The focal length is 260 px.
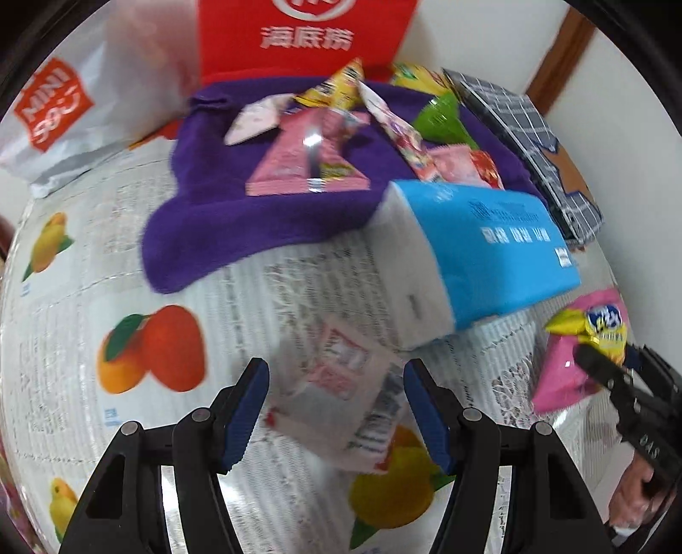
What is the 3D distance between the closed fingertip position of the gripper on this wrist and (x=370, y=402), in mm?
32

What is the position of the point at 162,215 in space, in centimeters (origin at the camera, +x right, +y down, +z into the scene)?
(-10.1, -4.7, 12.3)

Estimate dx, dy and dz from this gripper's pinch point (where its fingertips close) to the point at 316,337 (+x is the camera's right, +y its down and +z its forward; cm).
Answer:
(-1.0, -1.1, 1.7)

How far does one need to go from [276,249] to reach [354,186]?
68 millimetres

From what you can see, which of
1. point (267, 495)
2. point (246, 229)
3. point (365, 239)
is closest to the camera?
point (267, 495)

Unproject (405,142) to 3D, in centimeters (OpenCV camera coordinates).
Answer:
(6.2, -13.7, 20.0)

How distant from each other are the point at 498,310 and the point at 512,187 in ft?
0.696

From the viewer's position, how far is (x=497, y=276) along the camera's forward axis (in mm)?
115

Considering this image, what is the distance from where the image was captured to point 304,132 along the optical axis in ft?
0.480

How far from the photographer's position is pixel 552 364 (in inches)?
5.36

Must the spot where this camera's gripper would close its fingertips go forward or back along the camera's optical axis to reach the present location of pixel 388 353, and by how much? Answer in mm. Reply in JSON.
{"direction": "forward", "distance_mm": 20}

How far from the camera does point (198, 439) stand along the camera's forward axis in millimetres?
61

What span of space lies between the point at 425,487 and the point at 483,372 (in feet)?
0.286

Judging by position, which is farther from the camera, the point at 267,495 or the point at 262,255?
the point at 262,255

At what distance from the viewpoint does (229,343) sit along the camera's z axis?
0.448 ft

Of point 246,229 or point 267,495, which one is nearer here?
point 267,495

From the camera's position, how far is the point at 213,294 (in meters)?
0.145

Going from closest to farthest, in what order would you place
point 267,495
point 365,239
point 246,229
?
point 267,495 → point 246,229 → point 365,239

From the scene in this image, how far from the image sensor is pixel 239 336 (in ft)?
0.456

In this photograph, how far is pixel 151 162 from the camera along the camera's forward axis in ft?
0.584

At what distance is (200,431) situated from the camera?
0.064 m

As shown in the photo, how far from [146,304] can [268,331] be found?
8.3 centimetres

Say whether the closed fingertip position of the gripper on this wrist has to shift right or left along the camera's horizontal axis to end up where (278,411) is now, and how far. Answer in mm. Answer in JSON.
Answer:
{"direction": "left", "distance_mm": 30}

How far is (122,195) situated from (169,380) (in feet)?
0.553

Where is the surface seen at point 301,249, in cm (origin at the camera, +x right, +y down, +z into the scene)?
(-2.2, -3.0, 16.7)

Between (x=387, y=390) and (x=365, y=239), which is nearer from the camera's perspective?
(x=387, y=390)

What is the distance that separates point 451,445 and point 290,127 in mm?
195
